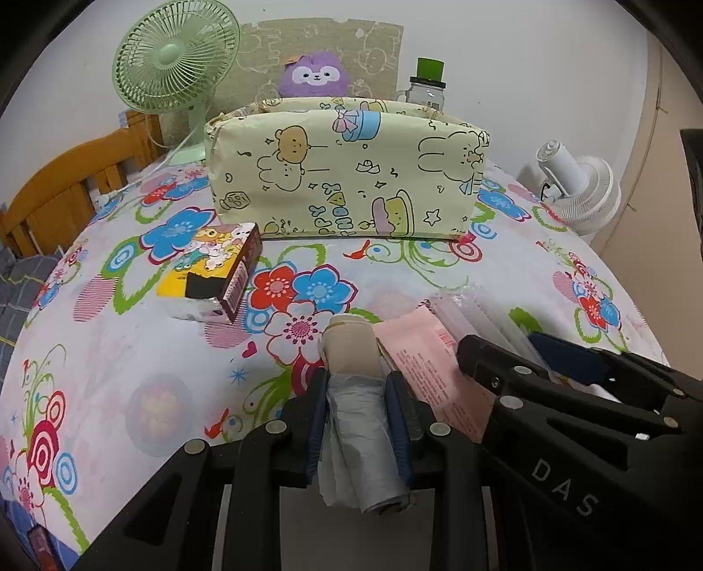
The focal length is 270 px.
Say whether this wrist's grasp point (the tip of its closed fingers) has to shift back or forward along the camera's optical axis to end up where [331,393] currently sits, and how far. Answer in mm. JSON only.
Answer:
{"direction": "back", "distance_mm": 25}

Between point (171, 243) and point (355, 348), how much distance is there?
196 mm

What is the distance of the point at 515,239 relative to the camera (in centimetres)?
23.3

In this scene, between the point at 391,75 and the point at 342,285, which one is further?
the point at 391,75

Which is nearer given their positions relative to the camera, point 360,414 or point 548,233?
point 360,414

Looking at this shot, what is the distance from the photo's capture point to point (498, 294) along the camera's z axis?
6.97 inches

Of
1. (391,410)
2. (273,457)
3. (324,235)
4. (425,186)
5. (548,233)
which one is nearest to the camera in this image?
(273,457)

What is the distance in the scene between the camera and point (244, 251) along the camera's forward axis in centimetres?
16.0

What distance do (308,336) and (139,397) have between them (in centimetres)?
10.6

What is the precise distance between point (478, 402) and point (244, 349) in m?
0.123

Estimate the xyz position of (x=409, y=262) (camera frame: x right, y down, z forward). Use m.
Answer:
(0.040, -0.032, 0.191)

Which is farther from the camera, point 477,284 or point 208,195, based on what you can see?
point 208,195

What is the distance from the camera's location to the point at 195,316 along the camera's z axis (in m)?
0.143

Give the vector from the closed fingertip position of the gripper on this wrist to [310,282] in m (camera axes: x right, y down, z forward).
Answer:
(-0.028, -0.051, 0.042)

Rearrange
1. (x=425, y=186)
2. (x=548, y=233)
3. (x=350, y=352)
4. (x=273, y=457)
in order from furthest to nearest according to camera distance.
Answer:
(x=548, y=233) → (x=425, y=186) → (x=350, y=352) → (x=273, y=457)

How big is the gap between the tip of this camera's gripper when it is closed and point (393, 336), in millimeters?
31

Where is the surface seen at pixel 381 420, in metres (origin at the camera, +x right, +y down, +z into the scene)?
(0.010, 0.043, 0.097)

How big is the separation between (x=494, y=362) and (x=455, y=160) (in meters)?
0.136

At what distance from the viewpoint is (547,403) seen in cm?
6.3

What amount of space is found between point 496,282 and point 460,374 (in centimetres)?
9.8

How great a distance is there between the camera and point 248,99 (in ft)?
1.412

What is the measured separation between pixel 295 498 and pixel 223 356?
0.270ft

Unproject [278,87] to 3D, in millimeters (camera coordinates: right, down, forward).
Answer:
(-151, -433, 386)

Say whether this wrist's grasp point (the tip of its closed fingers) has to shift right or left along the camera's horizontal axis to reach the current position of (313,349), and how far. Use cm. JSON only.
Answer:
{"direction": "left", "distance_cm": 2.1}

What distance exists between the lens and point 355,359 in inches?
4.70

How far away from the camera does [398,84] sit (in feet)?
1.504

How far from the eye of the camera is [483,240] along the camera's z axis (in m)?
0.222
